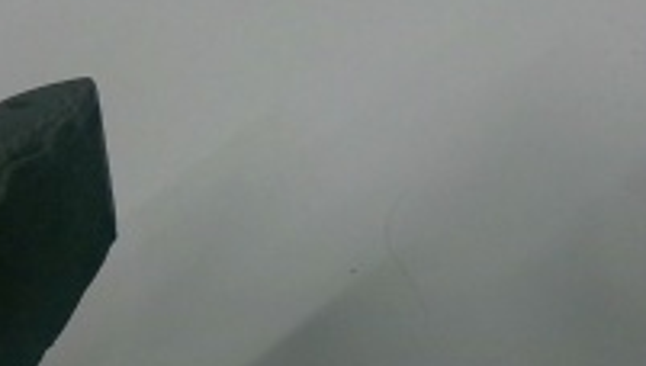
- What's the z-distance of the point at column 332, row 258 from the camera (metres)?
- Approximately 0.13 metres
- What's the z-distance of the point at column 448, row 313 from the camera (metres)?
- Approximately 0.12 metres
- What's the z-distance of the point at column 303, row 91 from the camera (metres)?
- Approximately 0.15 metres
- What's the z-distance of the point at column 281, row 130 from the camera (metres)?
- Approximately 0.15 metres
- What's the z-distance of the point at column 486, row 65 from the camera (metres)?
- Approximately 0.14 metres
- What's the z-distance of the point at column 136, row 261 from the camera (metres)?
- Approximately 0.14 metres
